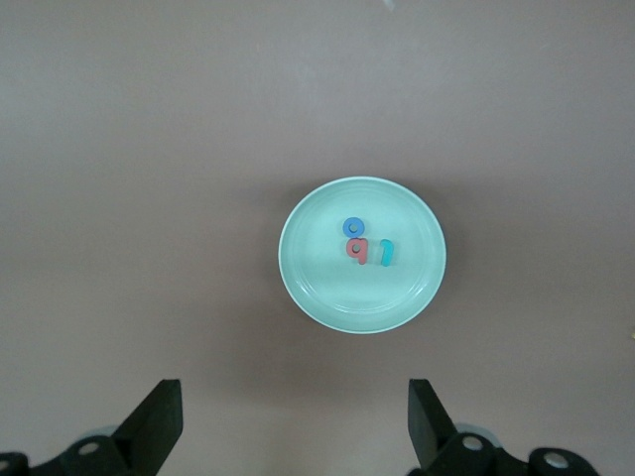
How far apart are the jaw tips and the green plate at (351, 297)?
approx 328 mm
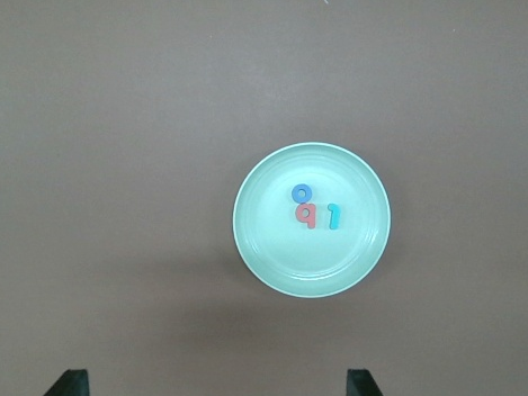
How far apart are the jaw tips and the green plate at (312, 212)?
approx 414 mm
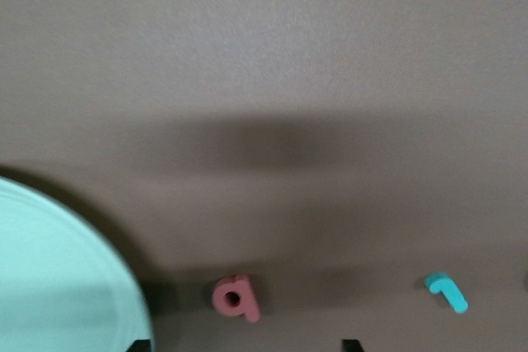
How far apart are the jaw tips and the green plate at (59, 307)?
approx 133 mm
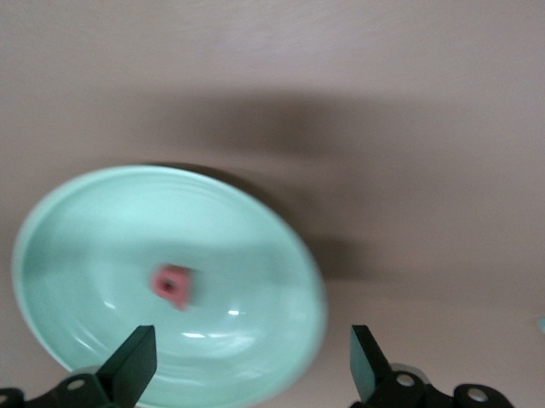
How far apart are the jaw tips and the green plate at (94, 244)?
approx 127 mm
